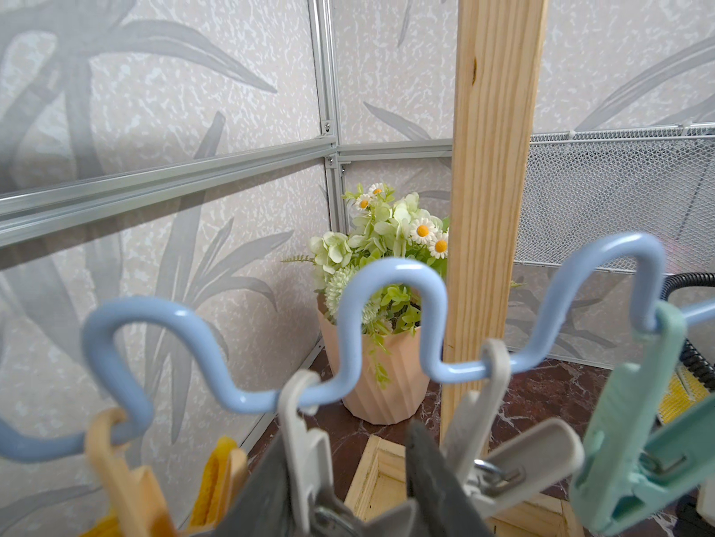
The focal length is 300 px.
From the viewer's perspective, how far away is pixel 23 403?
24.8cm

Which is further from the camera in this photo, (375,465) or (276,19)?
(276,19)

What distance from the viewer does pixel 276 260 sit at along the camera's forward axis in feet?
1.798

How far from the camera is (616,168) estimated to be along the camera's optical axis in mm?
486

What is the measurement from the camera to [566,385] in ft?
1.740

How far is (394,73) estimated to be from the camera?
56.8 centimetres

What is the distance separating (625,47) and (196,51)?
59.6 cm

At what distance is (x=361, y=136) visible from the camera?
0.635 metres

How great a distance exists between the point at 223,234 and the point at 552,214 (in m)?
0.565

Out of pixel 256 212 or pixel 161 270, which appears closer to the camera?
pixel 161 270

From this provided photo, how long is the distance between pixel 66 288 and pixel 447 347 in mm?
349

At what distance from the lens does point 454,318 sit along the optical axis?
25.8 centimetres

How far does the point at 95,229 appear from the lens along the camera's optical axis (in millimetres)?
284

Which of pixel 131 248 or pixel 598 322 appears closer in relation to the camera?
pixel 131 248

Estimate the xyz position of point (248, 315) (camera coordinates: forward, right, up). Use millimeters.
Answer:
(493, -180, -72)

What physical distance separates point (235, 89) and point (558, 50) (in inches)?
19.55

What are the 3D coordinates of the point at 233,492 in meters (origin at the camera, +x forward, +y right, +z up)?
(0.072, -0.030, -0.050)
